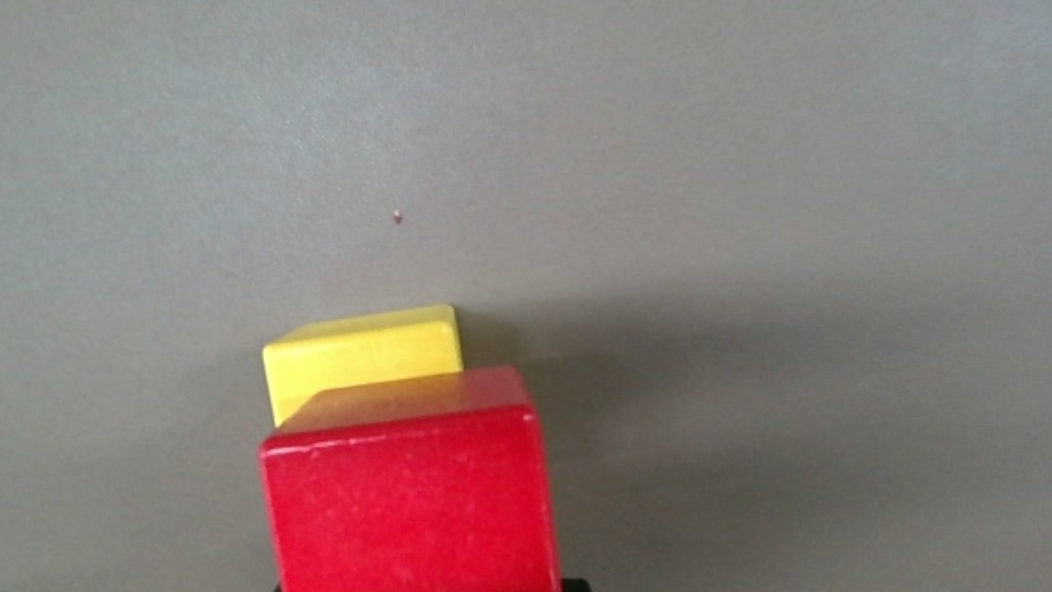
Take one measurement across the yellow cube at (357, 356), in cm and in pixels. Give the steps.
Real span ≈ 5.6 cm
Opposite edges: (267, 383), (458, 326)
Span in the image = sqrt((458 - 267)^2 + (383 - 326)^2) = 199 px
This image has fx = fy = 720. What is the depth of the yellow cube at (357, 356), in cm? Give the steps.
Depth = focal length * real span / span in the image = 720 * 5.6 / 199 = 20.3 cm
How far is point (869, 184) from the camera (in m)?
0.231
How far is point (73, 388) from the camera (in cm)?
23.3
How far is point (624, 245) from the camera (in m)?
0.232
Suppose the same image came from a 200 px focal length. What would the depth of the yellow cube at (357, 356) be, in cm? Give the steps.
Depth = focal length * real span / span in the image = 200 * 5.6 / 199 = 5.6 cm
